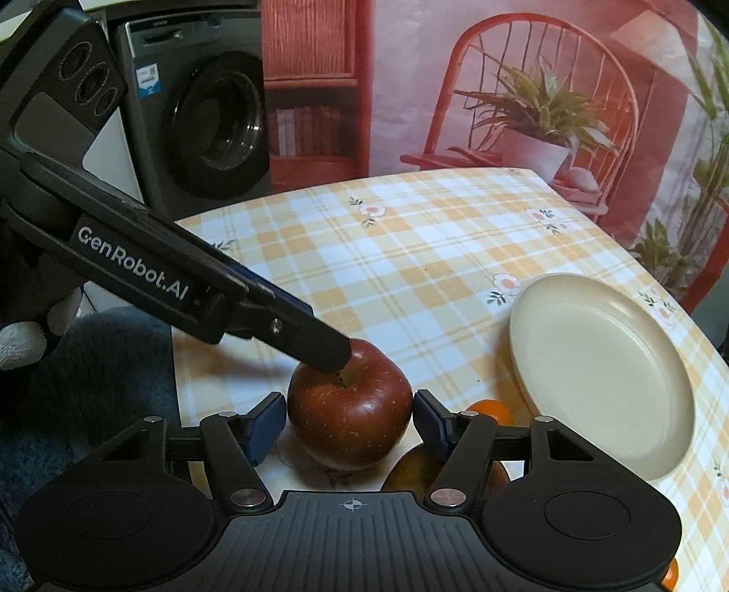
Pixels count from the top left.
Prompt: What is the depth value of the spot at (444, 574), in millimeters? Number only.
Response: 37

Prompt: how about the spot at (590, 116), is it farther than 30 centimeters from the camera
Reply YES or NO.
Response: YES

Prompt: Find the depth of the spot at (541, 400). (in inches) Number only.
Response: 7.9

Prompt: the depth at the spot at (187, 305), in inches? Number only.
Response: 3.3

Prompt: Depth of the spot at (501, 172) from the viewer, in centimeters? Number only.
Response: 48.5

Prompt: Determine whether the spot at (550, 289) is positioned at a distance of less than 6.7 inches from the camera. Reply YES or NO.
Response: NO

